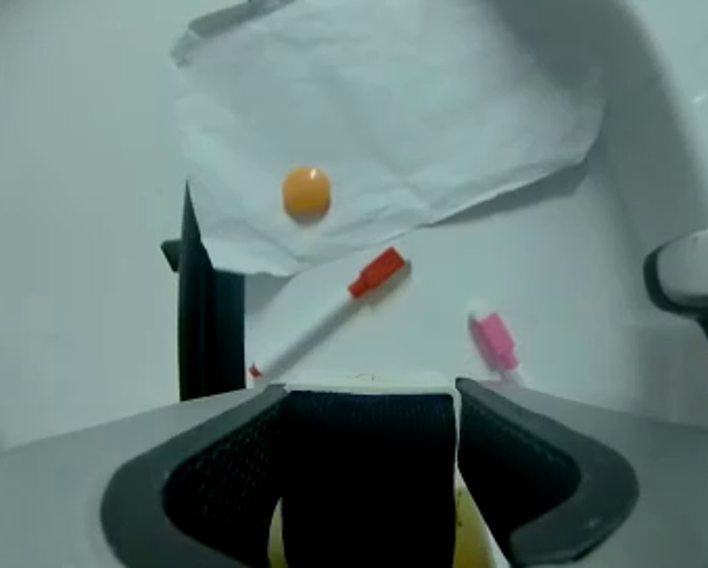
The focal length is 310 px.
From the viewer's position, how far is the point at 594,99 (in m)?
0.158

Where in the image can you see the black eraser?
[360, 500]

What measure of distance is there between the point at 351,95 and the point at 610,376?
25.7cm

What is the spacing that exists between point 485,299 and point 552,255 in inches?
2.14

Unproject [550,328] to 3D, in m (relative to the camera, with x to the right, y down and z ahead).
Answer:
(0.121, 0.031, 0.179)

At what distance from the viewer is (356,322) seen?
184mm

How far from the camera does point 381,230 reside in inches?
7.23

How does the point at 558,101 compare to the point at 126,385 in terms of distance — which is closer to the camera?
the point at 558,101

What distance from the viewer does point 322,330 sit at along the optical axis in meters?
0.182

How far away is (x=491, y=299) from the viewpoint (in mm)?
181

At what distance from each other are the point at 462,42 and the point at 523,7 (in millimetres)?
66

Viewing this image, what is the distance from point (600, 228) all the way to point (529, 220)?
0.056m

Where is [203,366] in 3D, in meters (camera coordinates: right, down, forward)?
(-0.091, 0.052, 0.183)

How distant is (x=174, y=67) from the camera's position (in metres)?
0.182

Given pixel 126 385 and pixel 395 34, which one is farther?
pixel 126 385

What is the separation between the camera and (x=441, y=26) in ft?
0.571

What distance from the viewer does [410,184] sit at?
7.18 inches
